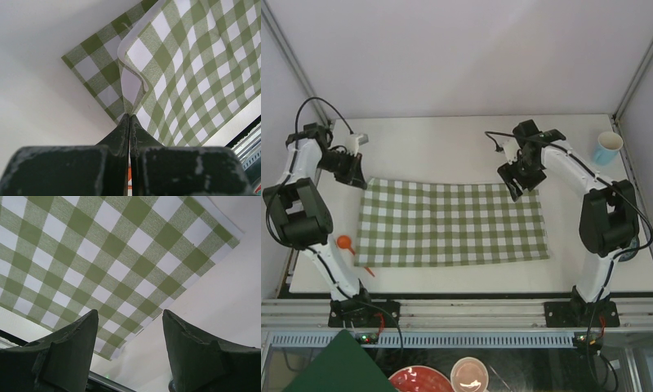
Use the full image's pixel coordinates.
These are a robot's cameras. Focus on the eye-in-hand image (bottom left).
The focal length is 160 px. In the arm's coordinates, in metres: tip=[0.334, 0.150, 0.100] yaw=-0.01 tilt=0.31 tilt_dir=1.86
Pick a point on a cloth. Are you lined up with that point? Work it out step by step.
Cloth: at (101, 248)
Where the gripper would land: (135, 271)
Gap right in the image ≈ -0.044 m
Gap up in the image ≈ 0.031 m
Image right, in the arm's axes = (cos(yaw), sin(yaw)) = (cos(-0.01), sin(-0.01)) = (1.000, -0.010)
Image up, in the arm's axes = (-sin(yaw), cos(yaw)) = (0.010, 1.000)
Move = gap right * image right + gap up * image up = -0.044 * (1.000, -0.010) + 0.031 * (0.010, 1.000) = (-0.044, 0.031) m
Goal = tip + move = (0.334, 0.150) + (-0.044, 0.031) = (0.290, 0.181) m
Distance to move = sqrt((-0.044)^2 + 0.031^2) = 0.054 m
Lined up (within 0.02 m)? 0.054 >= 0.02, so no
